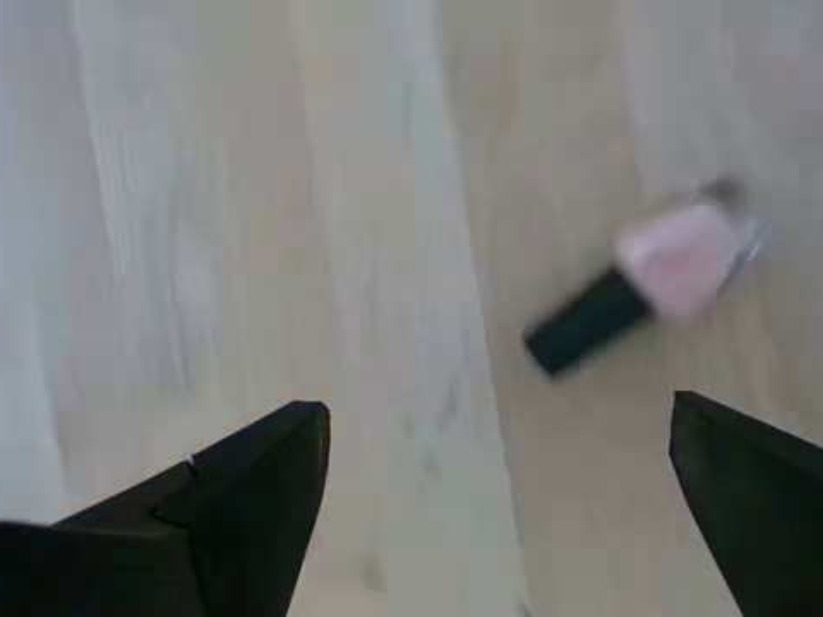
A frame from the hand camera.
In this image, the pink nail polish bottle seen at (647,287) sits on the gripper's right.
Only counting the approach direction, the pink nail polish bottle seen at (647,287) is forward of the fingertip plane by 40 mm.
